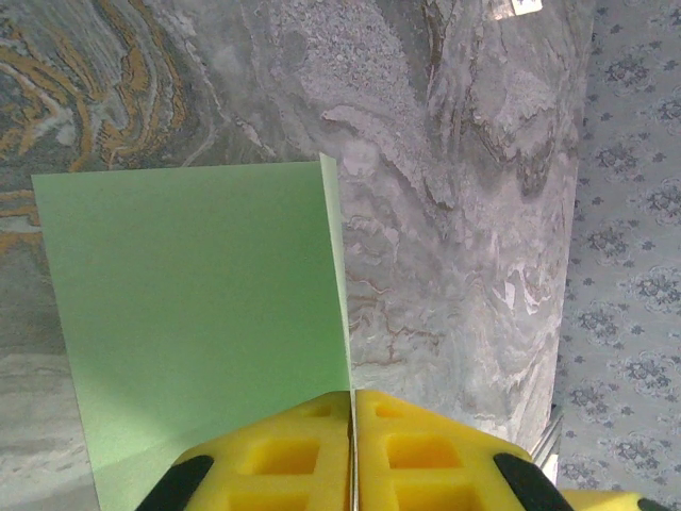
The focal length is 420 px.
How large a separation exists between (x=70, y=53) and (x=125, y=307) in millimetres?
58

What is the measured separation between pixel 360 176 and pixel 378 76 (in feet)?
0.144

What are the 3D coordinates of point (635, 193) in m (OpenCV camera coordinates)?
(0.380, -0.082, 0.541)

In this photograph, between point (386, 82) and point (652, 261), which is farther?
point (652, 261)

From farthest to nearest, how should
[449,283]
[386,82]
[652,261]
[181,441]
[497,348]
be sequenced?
[652,261]
[497,348]
[449,283]
[386,82]
[181,441]

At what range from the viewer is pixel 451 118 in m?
0.234

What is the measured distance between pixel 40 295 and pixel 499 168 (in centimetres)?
28.4

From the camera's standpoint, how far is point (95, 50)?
0.093 meters

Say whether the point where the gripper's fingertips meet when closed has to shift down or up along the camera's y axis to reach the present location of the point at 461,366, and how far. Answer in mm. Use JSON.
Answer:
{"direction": "down", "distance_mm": 40}

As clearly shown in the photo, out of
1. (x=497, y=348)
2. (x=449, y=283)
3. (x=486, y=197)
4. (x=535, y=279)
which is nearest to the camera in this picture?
(x=449, y=283)

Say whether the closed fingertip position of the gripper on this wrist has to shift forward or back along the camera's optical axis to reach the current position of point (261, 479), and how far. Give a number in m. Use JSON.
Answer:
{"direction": "back", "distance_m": 0.035}

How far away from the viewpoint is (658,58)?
1.688 ft

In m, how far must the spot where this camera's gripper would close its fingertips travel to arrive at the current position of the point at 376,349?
0.107

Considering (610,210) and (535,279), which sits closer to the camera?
(535,279)

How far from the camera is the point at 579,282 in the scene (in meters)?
0.592

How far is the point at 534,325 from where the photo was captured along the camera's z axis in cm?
43.1

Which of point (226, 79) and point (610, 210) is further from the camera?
point (610, 210)

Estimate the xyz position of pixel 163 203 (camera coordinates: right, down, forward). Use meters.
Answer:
(-0.047, -0.013, 0.106)

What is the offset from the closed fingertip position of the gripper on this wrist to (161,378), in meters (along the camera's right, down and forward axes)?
(-0.050, -0.002, 0.018)

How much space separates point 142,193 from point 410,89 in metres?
0.139

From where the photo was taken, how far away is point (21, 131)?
0.277 ft

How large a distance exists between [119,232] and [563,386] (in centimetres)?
67.1

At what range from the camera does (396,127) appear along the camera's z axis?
0.191 m

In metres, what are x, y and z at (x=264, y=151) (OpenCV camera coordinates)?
(-0.026, -0.033, 0.134)

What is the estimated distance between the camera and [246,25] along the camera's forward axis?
12.3cm

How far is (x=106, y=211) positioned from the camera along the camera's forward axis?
9.7 centimetres

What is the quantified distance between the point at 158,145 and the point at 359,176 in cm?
8.6
